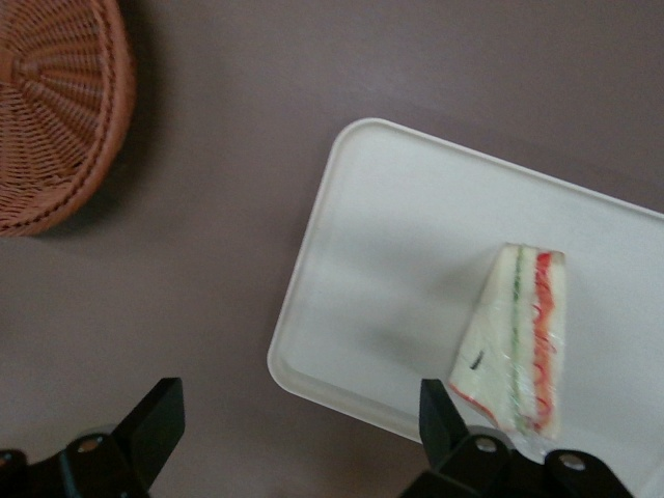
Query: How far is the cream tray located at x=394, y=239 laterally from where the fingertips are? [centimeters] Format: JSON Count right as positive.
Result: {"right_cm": 6.5}
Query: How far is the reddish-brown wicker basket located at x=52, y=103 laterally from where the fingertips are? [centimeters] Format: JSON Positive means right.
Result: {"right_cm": -23.9}
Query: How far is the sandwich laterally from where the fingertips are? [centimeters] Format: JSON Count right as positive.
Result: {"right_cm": 14.2}
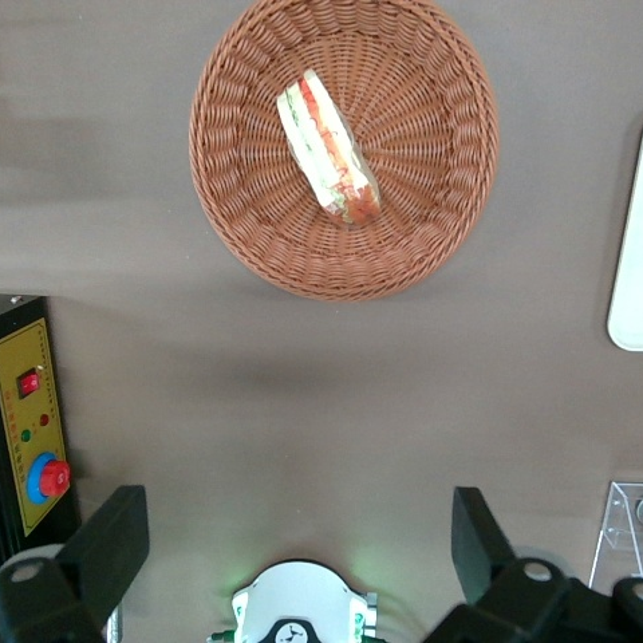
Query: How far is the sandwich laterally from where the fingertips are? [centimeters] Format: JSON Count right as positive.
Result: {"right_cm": 0.2}
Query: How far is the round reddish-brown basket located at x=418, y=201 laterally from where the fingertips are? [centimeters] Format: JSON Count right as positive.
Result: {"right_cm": 9.5}
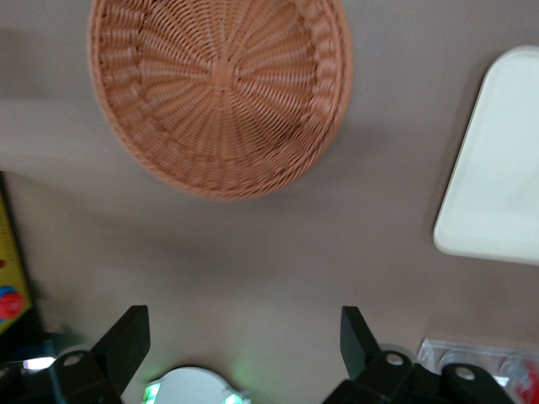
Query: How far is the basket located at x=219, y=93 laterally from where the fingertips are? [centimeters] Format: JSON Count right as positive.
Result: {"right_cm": -5.2}
